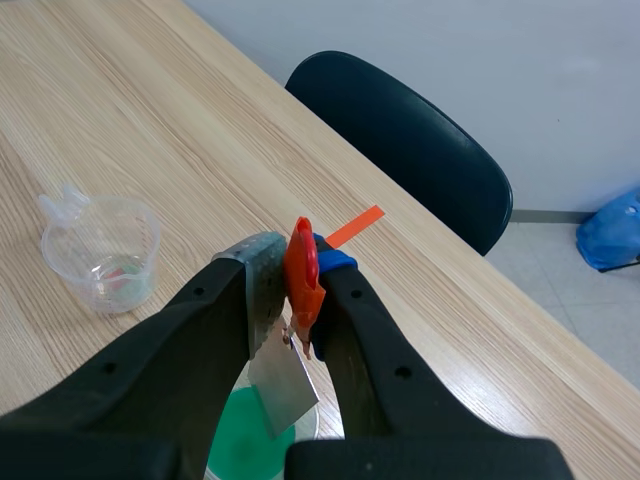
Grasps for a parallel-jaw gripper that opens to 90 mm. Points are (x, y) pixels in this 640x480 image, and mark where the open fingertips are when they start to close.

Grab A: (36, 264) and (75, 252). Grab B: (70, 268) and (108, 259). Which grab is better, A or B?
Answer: A

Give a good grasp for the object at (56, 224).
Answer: [[36, 252], [83, 241]]

